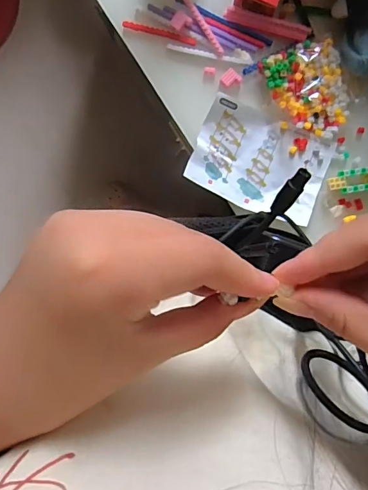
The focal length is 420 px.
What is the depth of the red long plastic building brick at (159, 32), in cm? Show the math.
Endpoints: (122, 22), (196, 42)
Real size ~ 9.7 cm
Size in pixels = sqrt((196 - 122)**2 + (42 - 22)**2) = 77 px
Distance = focal length * real size / size in pixels = 420 * 9.7 / 77 = 52.9 cm
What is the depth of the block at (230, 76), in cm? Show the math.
Endpoints: (236, 71), (223, 86)
Real size ~ 2.5 cm
Size in pixels = sqrt((236 - 223)**2 + (86 - 71)**2) = 20 px
Distance = focal length * real size / size in pixels = 420 * 2.5 / 20 = 52.5 cm
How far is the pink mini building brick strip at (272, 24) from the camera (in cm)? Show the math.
Endpoints: (224, 13), (307, 37)
Real size ~ 10.9 cm
Size in pixels = sqrt((307 - 224)**2 + (37 - 13)**2) = 86 px
Distance = focal length * real size / size in pixels = 420 * 10.9 / 86 = 53.2 cm
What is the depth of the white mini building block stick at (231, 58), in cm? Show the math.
Endpoints: (168, 44), (252, 59)
Real size ~ 10.9 cm
Size in pixels = sqrt((252 - 168)**2 + (59 - 44)**2) = 85 px
Distance = focal length * real size / size in pixels = 420 * 10.9 / 85 = 53.9 cm
